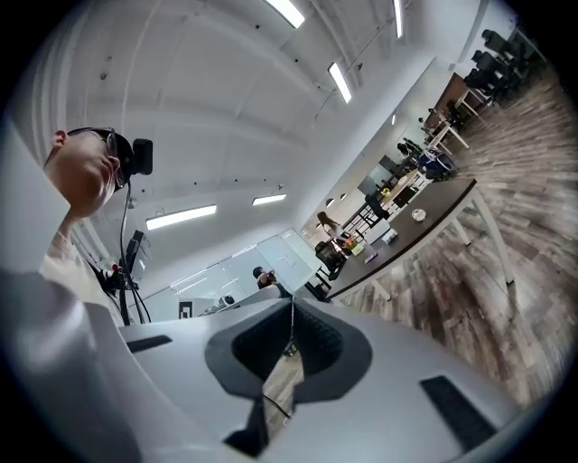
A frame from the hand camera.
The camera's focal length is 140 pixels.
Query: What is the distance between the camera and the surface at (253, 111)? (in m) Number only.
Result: 2.22
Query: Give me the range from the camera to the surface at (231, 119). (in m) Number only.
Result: 2.08
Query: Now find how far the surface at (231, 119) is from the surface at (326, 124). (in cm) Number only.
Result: 300
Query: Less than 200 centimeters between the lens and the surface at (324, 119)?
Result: Nope.
